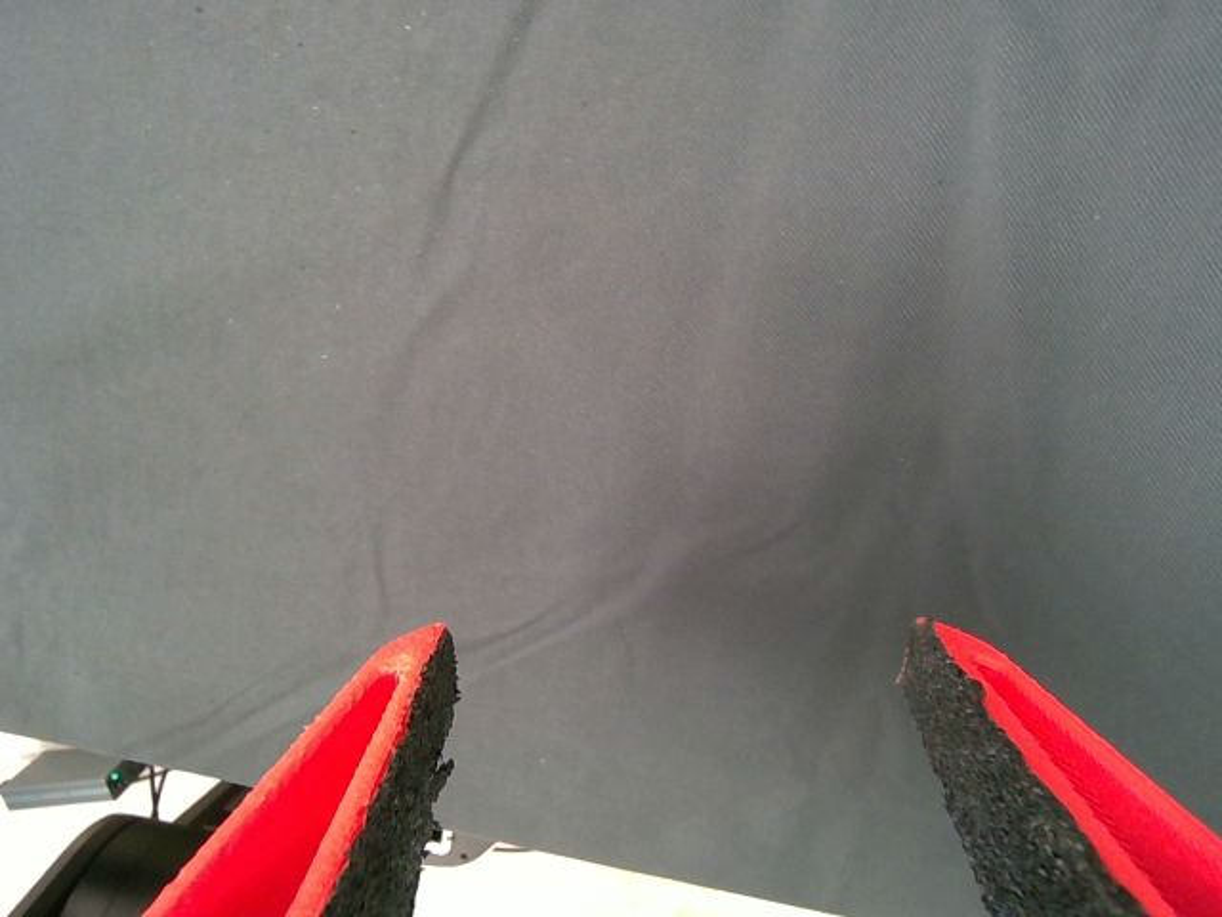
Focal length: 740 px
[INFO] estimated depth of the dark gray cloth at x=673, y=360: 20 cm
